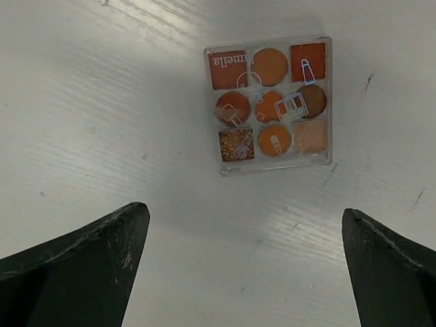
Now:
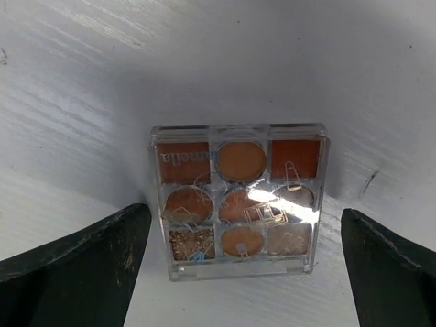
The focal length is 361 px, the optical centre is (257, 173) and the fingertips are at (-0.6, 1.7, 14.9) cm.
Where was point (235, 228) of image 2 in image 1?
[268, 126]
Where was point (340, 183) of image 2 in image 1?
[344, 86]
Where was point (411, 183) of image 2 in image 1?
[400, 84]
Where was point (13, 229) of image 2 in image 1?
[103, 140]
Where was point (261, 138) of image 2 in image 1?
[282, 45]
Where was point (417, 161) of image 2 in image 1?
[403, 64]
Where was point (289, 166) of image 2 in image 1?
[305, 63]
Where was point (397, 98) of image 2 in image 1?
[378, 12]
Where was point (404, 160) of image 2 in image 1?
[392, 64]
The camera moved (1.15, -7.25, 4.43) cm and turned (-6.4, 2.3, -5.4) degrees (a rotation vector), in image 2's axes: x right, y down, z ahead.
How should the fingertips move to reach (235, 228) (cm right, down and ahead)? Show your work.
Match in image 1: (268, 126)
Lens distortion: small
With the camera's turn undone = (268, 126) rotated by (6.4, -2.3, 5.4) degrees = (260, 85)
Disparity in y = 85 − 228 = -143 px
Pixels from centre = 85 − 173 = -88 px
Depth = (focal length × move down − pixels from centre × move ahead) / disparity = (361 × (-7.25) − (-88) × 4.43) / (-143) = (-2617.25 − (-389.84)) / (-143) = -2227.41 / (-143) = 15.6 cm
Right of the camera = (x − centre x) × depth / focal length = (235 − 257) × 15.6 / 361 = -1.0 cm
Down from the camera = (y − centre y) × depth / focal length = (228 − 173) × 15.6 / 361 = 2.4 cm
Offset = (right, down, depth) − fingertips = (-1.0, 2.4, 15.6) − (-0.6, 1.7, 14.9) = (-0.4, 0.7, 0.7) cm
Between the fingers? yes
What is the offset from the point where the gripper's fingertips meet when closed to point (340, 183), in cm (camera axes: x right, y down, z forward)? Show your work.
Match in image 1: (344, 86)
Lens distortion: small
With the camera's turn undone = (344, 86) rotated by (6.4, -2.3, 5.4) degrees = (341, 51)
Disparity in y = 51 − 183 = -132 px
Pixels from centre = 51 − 173 = -122 px
Depth = (focal length × move down − pixels from centre × move ahead) / disparity = (361 × (-7.25) − (-122) × 4.43) / (-132) = (-2617.25 − (-540.46)) / (-132) = -2076.79 / (-132) = 15.7 cm
Right of the camera = (x − centre x) × depth / focal length = (340 − 257) × 15.7 / 361 = 3.6 cm
Down from the camera = (y − centre y) × depth / focal length = (183 − 173) × 15.7 / 361 = 0.4 cm
Offset = (right, down, depth) − fingertips = (3.6, 0.4, 15.7) − (-0.6, 1.7, 14.9) = (4.2, -1.3, 0.8) cm
Between the fingers? no
